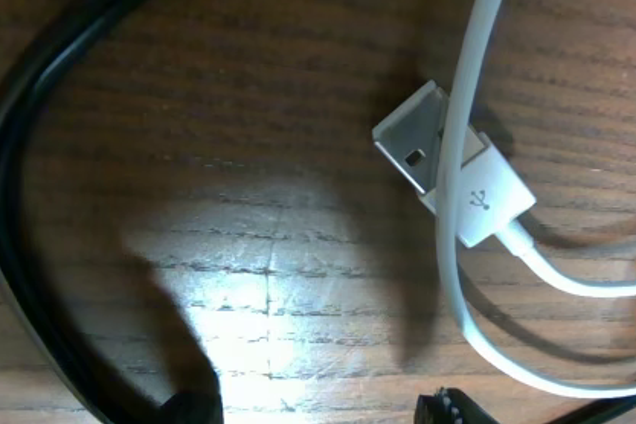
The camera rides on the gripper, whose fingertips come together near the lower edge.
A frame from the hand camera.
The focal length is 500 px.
| tip-to-heavier-looking black curve at pixel x=9, y=269 offset | Left: 43 mm, up: 38 mm, back: 9 mm. |
